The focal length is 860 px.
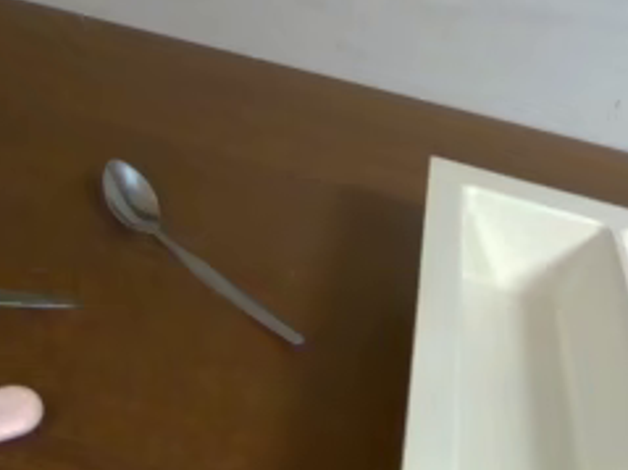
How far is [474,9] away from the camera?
57.4 cm

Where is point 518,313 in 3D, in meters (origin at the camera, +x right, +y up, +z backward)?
(0.099, -0.037, -0.428)

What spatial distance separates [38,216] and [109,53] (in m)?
0.21

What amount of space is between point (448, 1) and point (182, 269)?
0.942 ft

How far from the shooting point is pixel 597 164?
58.6cm

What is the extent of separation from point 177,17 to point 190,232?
0.824 feet

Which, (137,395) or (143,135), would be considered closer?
(137,395)

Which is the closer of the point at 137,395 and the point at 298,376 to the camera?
the point at 137,395

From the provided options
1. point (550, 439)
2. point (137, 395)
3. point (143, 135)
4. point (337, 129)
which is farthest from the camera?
point (337, 129)

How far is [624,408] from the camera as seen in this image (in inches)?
13.45

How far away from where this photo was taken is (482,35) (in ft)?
1.91

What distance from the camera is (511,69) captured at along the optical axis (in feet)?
1.94

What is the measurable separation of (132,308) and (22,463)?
9.2 cm

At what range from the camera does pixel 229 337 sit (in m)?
0.37

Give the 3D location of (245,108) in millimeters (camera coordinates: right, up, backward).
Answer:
(-46, 83, -556)

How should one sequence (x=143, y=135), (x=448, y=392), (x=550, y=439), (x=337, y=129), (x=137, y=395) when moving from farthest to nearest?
(x=337, y=129) → (x=143, y=135) → (x=550, y=439) → (x=137, y=395) → (x=448, y=392)

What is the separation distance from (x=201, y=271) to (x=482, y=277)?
0.14 m

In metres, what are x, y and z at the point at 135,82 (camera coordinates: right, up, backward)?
(-0.119, 0.101, -0.554)

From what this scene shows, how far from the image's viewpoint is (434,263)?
1.180 feet

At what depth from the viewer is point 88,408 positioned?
1.065 feet

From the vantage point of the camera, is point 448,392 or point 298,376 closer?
point 448,392

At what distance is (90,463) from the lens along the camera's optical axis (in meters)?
0.30

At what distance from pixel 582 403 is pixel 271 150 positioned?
23.2 centimetres
